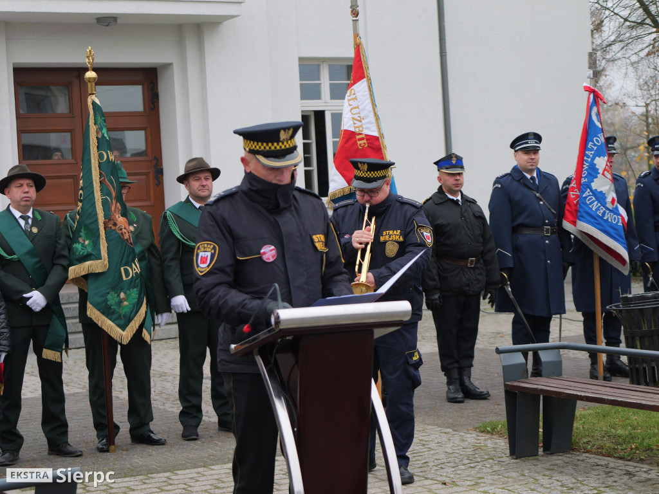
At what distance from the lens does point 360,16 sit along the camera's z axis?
1415cm

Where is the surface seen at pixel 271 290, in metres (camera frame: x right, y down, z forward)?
(-0.22, 0.17, 3.27)

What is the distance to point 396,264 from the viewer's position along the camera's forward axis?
5.52 meters

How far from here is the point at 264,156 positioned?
3.69 meters

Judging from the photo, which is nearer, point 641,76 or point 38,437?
point 38,437

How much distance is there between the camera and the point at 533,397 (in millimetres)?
5793

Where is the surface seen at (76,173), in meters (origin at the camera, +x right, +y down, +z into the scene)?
(-3.81, -1.10, 12.95)

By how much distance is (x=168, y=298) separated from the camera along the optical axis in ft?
22.7

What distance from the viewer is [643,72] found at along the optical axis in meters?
26.4

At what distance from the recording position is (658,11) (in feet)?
79.6

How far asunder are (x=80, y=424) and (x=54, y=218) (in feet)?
6.17

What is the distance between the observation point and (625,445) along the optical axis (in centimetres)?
592

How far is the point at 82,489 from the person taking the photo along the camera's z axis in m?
5.36

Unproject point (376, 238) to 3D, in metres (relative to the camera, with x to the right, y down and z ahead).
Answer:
(0.31, -0.06, 5.69)

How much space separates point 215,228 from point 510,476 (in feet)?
8.94

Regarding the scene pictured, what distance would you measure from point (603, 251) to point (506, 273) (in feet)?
3.30

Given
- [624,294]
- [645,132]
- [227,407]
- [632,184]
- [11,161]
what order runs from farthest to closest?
[632,184] > [645,132] > [11,161] > [624,294] > [227,407]

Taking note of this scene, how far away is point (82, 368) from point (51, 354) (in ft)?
12.5

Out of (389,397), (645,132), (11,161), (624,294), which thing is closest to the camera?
(389,397)

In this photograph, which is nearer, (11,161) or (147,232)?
(147,232)

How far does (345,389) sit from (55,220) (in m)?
4.07

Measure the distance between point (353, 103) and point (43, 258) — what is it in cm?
356

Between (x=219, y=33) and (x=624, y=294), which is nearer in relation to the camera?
(x=624, y=294)
